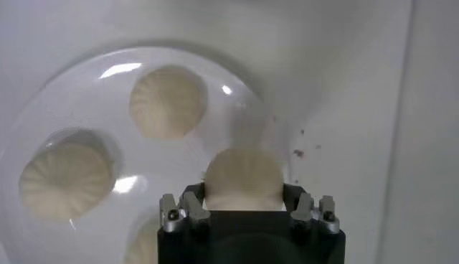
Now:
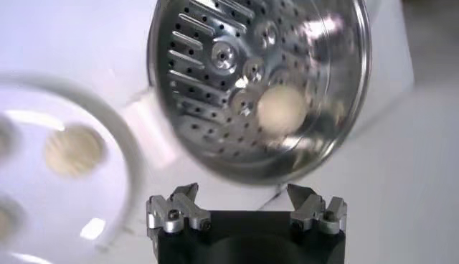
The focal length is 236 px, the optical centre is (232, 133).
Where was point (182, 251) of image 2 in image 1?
on the gripper
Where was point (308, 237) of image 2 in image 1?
on the gripper
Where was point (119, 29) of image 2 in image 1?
out of view
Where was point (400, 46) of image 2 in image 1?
out of view
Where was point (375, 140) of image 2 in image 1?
out of view
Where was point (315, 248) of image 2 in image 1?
on the gripper
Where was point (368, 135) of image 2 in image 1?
out of view
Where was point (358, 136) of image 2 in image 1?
out of view
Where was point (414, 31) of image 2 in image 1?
out of view
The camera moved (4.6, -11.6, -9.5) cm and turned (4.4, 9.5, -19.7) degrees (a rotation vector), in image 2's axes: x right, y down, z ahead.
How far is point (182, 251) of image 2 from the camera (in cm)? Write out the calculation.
Same point in image 1: it moves with the camera, so can't triangulate
Estimated depth: about 12.8 cm
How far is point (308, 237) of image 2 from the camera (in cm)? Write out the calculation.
Same point in image 1: it moves with the camera, so can't triangulate
Estimated depth: about 14.1 cm
